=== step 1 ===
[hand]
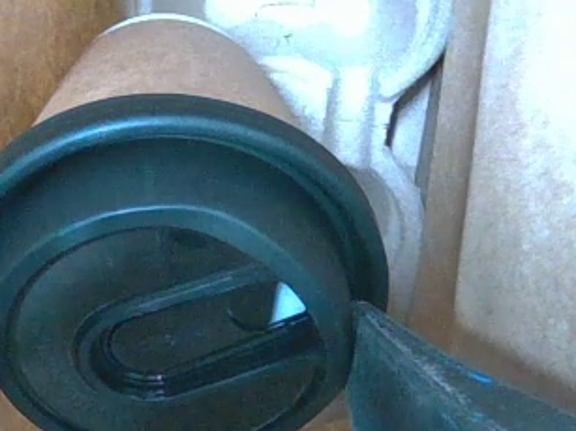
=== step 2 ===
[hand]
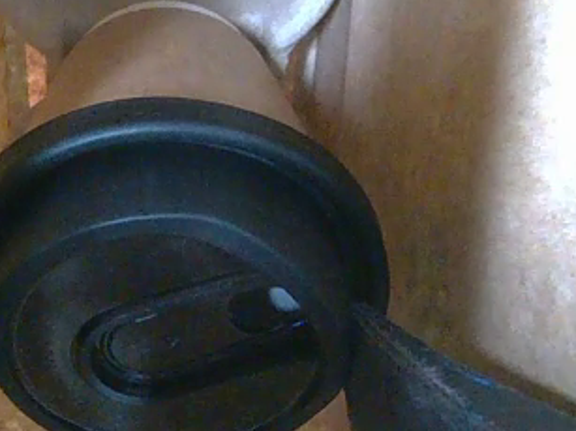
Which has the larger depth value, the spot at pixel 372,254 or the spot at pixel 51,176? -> spot at pixel 372,254
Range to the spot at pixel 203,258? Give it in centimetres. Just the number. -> 12.3
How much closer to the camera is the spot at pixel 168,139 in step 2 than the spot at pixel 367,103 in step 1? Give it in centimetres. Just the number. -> 7.0
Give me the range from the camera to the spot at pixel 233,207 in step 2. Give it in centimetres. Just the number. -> 12.1
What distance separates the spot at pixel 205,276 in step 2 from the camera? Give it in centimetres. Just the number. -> 12.5
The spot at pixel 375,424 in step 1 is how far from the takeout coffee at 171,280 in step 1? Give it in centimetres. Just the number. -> 4.1
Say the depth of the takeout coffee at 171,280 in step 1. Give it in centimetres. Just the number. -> 12.6
